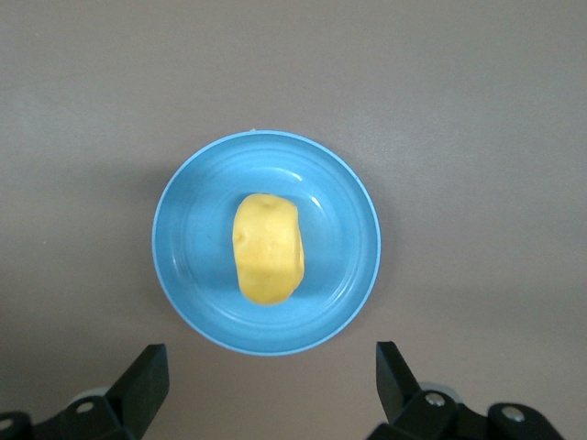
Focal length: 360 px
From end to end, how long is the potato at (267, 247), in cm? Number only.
8.9
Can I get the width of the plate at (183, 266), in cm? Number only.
19.6
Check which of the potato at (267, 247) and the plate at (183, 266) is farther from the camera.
plate
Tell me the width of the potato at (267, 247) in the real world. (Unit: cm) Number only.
5.4
